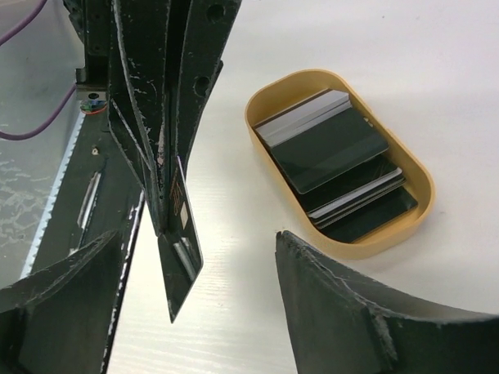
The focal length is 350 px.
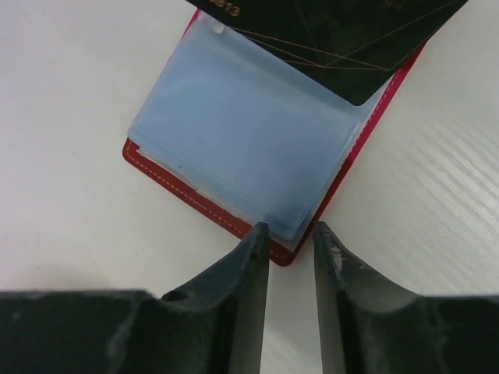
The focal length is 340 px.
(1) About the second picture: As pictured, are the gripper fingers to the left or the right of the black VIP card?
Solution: left
